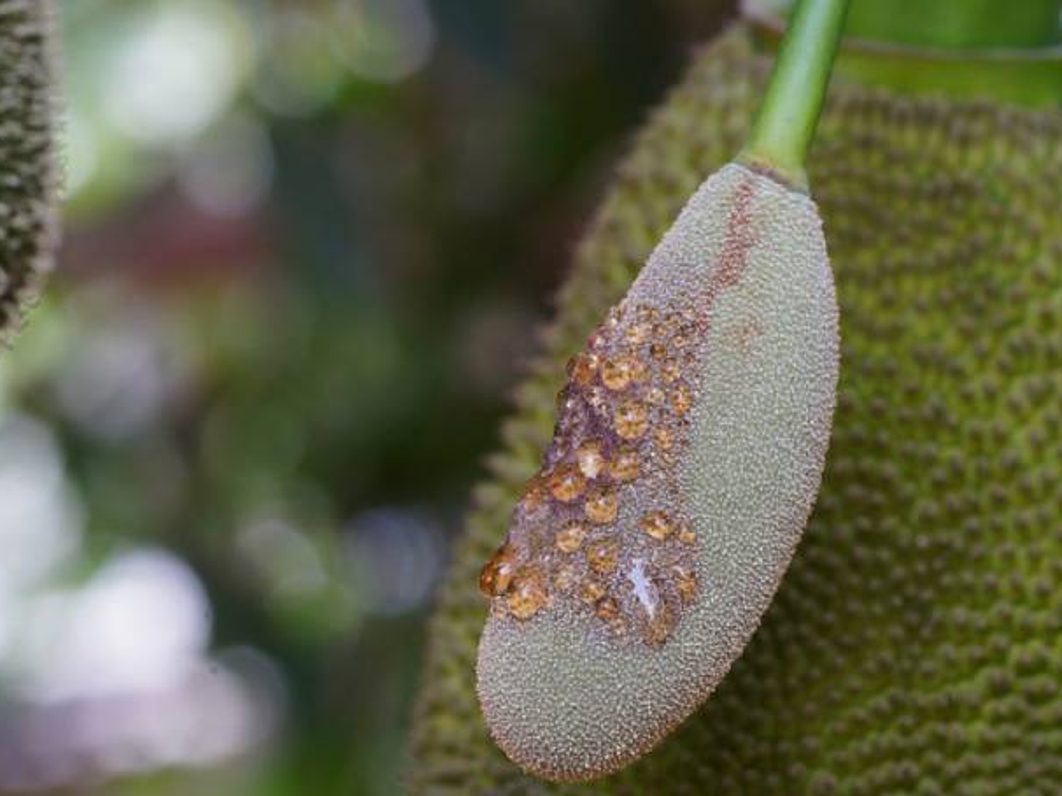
Question: Quick one: the surface at (835, 677) nearer the lens than the young jackfruit near (666, 484)?
A) Yes B) No
Answer: B)

Question: Quick one: the surface at (1047, 591) nearer the lens than the surface at (719, 391)?
A) No B) Yes
Answer: A)

Question: Camera distance of the surface at (929, 404)?
A) 32 in B) 68 in C) 22 in D) 47 in
Answer: C)

Question: How far does the surface at (835, 677) sit from the young jackfruit near (666, 484)?
A) 3 in B) 6 in
Answer: B)

Question: Estimate the true distance between the surface at (929, 404) and the surface at (719, 391).
A) 3 in B) 12 in C) 6 in D) 1 in
Answer: C)

